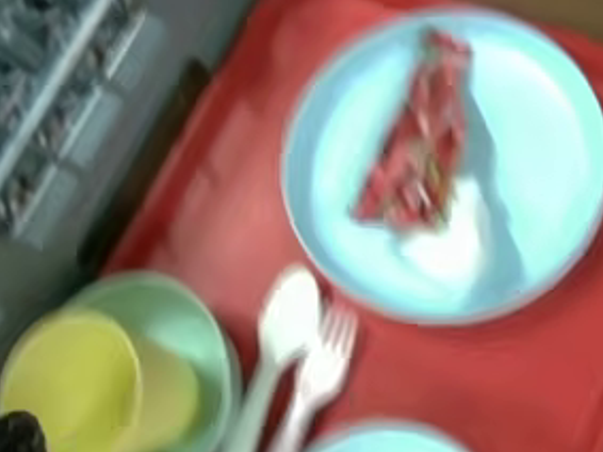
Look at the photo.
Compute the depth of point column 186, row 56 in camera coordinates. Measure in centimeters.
44.7 cm

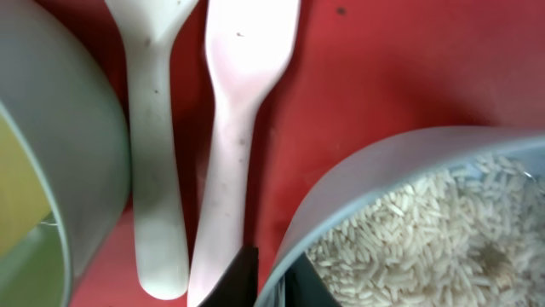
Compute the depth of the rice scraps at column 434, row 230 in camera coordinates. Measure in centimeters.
9.6 cm

